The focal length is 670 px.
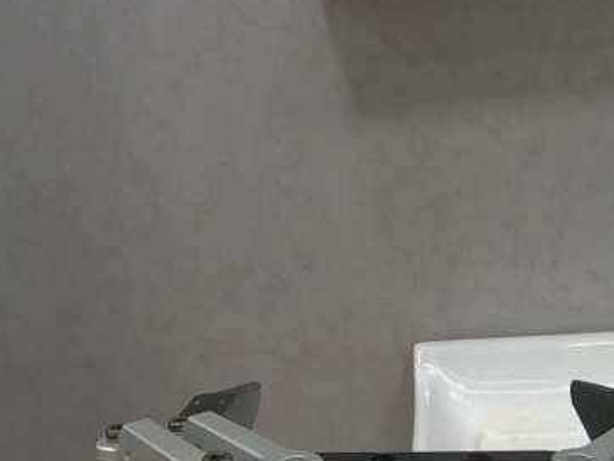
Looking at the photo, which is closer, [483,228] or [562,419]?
[562,419]

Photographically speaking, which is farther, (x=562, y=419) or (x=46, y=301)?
(x=46, y=301)

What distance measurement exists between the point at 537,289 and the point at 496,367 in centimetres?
9.2

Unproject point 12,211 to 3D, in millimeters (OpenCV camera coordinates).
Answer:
(-313, -19, 749)

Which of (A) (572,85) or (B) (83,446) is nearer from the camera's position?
(A) (572,85)

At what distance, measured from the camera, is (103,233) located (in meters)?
0.737

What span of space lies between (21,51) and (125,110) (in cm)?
12.2

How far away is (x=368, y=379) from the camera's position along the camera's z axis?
718 mm

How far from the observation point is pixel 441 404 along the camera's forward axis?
63.4cm

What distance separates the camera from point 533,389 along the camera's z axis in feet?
2.106

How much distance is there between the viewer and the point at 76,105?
2.349 ft

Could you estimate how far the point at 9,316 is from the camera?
2.532 ft

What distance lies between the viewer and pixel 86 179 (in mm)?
729

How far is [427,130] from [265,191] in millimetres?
178

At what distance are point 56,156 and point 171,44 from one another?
0.564 ft

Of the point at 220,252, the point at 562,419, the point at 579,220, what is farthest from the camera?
the point at 220,252

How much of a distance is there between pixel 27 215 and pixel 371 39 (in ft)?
1.348

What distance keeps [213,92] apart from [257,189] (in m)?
0.108

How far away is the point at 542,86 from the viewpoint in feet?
2.077

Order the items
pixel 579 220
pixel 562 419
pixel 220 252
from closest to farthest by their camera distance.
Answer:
pixel 562 419
pixel 579 220
pixel 220 252

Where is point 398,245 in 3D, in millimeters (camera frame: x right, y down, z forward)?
(96, 16, 687)

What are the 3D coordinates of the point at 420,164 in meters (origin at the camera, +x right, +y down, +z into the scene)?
(0.116, -0.066, 0.667)

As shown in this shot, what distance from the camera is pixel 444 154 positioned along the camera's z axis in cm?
66.1
